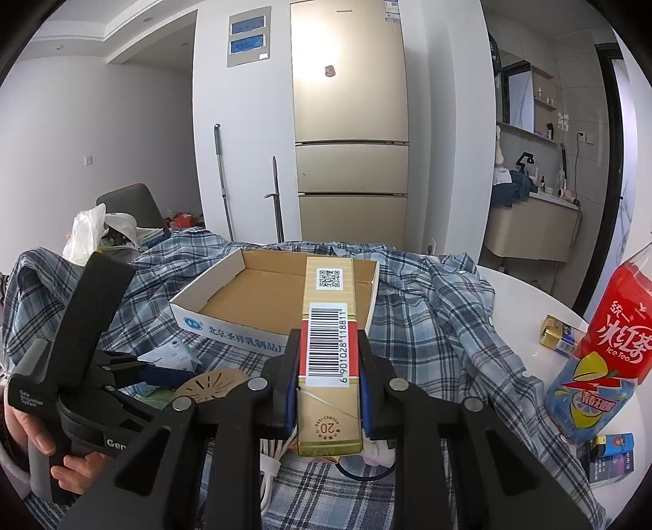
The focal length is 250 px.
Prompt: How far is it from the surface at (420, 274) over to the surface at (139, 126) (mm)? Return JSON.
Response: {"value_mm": 3302}

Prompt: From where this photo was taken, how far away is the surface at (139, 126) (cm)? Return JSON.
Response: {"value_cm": 196}

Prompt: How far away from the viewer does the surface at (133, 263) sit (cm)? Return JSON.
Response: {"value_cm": 38}

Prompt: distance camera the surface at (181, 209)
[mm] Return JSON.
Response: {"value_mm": 2989}

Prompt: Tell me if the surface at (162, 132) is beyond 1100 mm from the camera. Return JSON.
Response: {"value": true}

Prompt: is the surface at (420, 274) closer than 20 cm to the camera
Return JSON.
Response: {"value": false}

